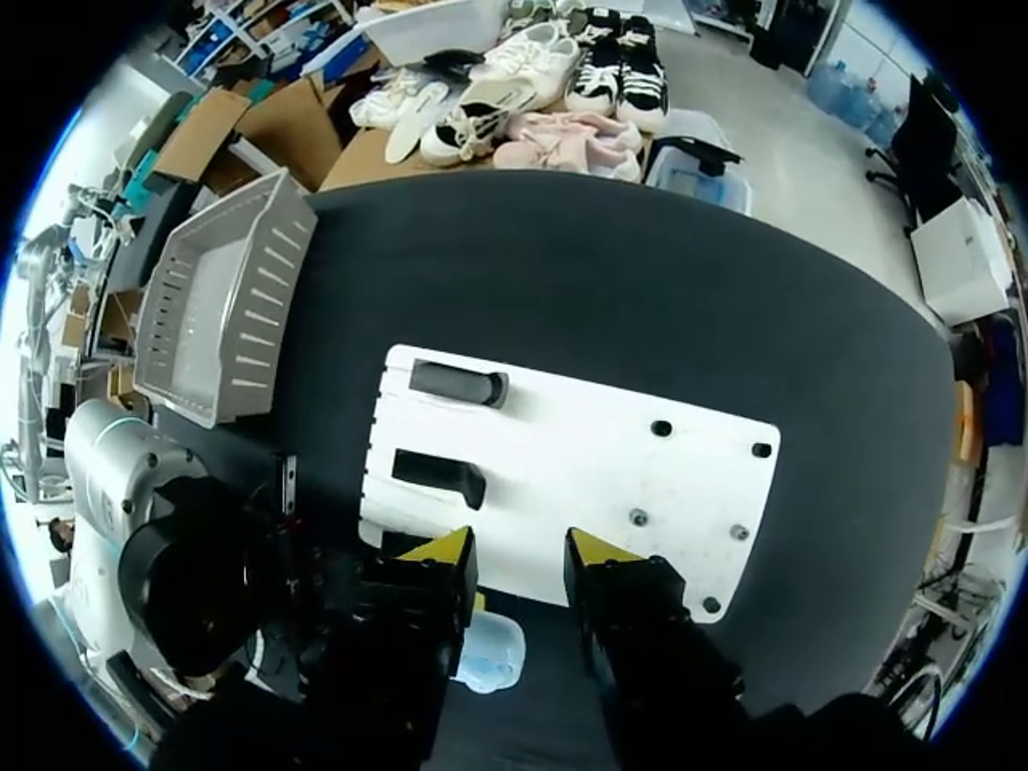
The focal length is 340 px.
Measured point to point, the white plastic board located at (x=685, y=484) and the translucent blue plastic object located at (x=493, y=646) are 16.5 centimeters apart.
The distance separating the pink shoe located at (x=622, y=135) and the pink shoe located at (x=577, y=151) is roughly 8.6 centimeters.
